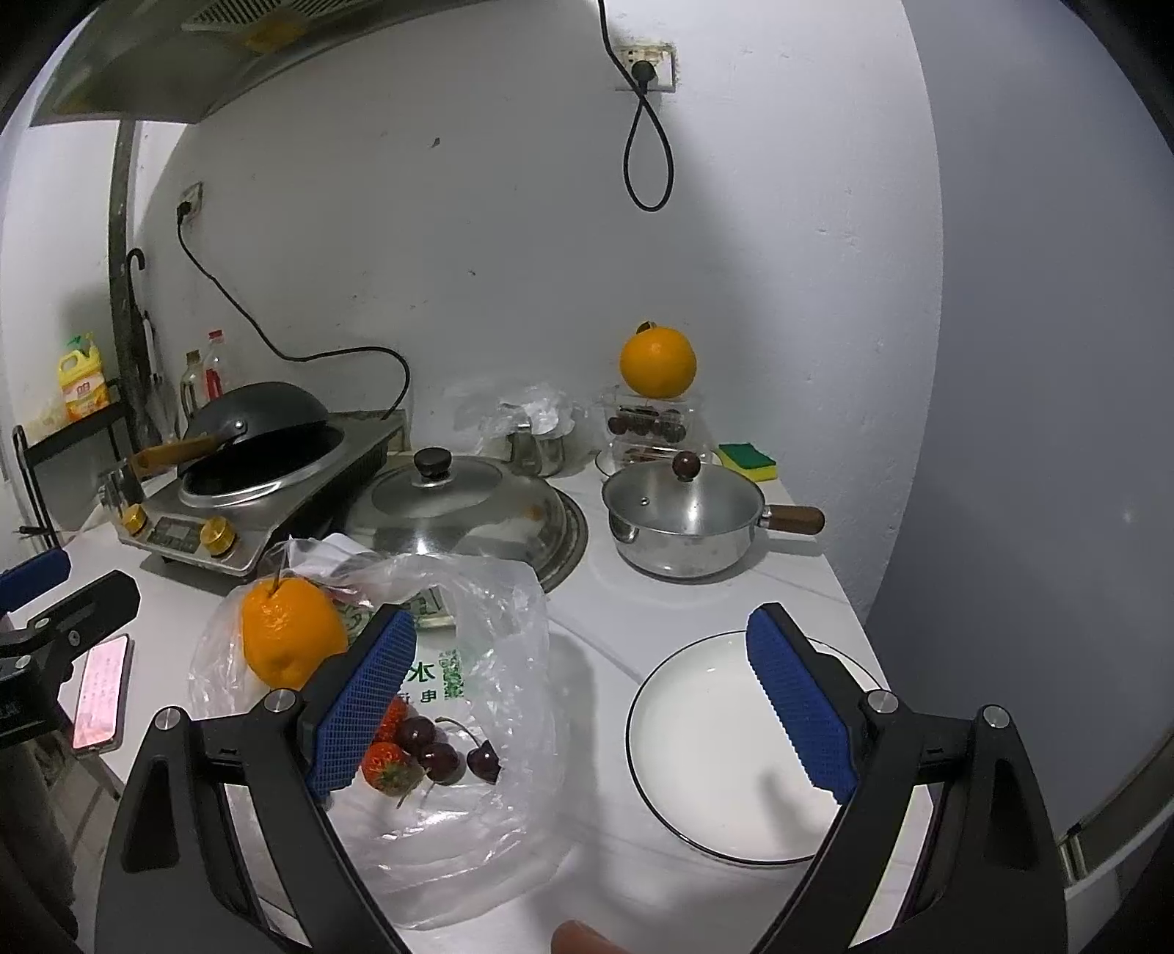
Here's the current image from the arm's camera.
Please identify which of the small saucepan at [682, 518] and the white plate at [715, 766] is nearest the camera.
The white plate
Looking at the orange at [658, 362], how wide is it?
0.094 meters
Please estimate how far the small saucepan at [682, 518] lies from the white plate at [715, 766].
0.278 meters
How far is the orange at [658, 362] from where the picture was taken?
0.514 meters
